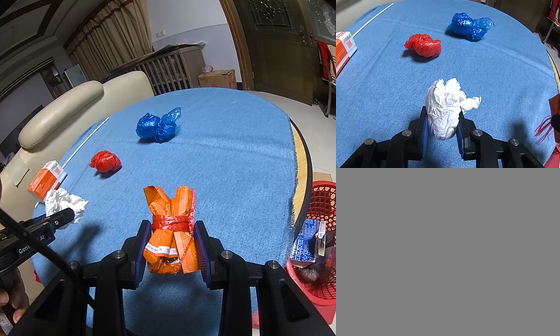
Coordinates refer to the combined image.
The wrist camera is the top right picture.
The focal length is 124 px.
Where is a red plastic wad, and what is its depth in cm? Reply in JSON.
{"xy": [424, 45], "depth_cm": 24.9}
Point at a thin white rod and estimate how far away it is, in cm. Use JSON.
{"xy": [373, 17], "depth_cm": 45.4}
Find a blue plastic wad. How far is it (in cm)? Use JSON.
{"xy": [469, 26], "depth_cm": 31.0}
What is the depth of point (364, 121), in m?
0.186
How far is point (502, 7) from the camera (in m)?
1.984
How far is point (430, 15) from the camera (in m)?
0.448
